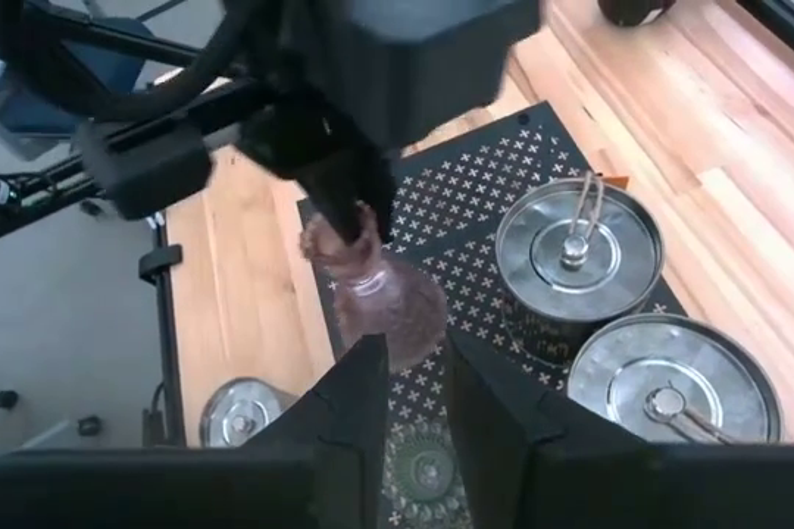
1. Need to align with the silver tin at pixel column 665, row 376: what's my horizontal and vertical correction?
Right: 11.3 centimeters, down: 5.7 centimeters.
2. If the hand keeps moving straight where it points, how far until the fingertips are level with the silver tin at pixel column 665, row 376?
About 7.4 centimeters.
